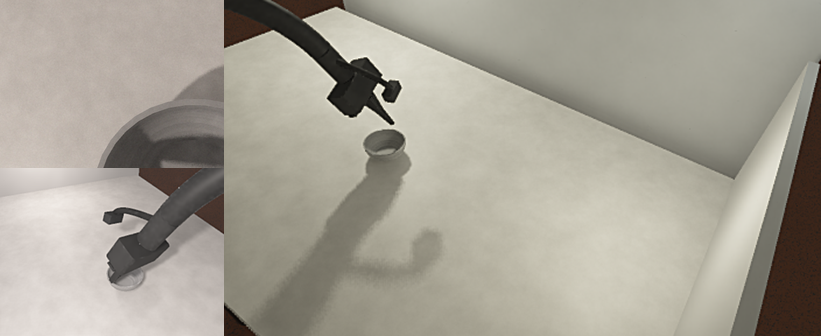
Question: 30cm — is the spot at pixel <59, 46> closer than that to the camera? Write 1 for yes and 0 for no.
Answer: 1

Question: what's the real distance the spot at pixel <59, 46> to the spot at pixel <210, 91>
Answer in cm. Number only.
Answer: 10.6

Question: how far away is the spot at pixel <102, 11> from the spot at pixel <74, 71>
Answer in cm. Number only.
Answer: 4.6

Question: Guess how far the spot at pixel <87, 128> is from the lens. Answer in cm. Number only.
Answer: 19.0

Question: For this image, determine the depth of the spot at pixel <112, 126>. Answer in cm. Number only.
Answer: 18.6

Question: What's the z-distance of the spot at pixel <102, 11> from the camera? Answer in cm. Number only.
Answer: 19.5

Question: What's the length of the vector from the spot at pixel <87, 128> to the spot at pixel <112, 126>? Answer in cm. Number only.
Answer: 1.8

